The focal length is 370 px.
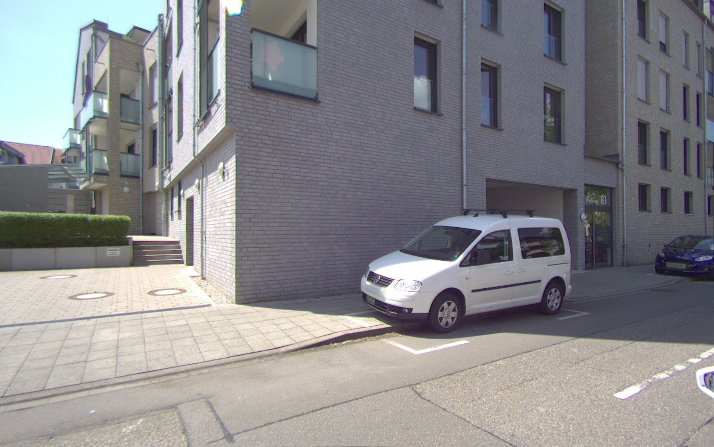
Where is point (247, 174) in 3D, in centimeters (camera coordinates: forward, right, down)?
(717, -219, -97)

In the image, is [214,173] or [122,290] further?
[214,173]

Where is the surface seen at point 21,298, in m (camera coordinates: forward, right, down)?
(6.48, -5.98, 1.23)

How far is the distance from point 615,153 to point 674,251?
500 centimetres

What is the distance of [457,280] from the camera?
19.0ft

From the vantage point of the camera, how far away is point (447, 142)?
10298mm

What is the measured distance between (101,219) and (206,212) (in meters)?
5.35

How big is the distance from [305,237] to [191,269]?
433 cm

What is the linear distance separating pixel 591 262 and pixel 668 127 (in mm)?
10248

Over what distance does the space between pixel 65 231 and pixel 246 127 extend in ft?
27.2

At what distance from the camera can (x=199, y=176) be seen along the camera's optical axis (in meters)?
9.63

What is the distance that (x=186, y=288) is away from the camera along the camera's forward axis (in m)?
7.85

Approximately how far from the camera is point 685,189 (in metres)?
21.2

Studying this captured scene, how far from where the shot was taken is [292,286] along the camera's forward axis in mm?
7632

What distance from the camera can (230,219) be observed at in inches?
277

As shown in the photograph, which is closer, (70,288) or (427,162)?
(70,288)

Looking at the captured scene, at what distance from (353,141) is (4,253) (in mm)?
10499

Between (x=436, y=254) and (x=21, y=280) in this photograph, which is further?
(x=21, y=280)

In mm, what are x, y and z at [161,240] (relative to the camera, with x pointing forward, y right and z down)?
(13523, -7300, 503)

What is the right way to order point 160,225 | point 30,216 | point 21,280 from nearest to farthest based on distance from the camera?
point 21,280 < point 30,216 < point 160,225

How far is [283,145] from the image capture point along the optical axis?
7.55 m

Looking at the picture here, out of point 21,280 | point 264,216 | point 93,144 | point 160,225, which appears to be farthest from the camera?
point 93,144

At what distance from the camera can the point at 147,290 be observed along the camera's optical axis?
750cm
